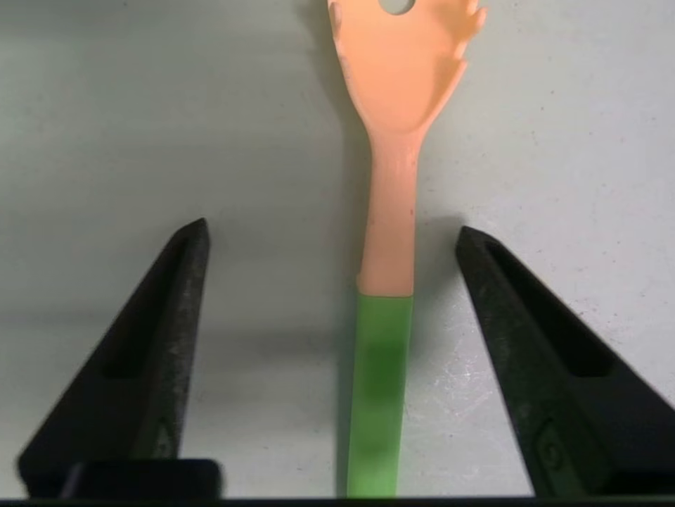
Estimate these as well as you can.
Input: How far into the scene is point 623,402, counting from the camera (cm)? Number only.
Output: 7.5
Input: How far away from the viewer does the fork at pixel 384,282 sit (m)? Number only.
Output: 0.116
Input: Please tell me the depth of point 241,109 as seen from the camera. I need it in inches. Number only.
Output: 4.6
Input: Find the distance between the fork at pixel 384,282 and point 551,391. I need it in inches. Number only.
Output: 1.8
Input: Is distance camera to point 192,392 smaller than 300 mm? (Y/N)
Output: Y.
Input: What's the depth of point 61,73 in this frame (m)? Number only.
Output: 0.111
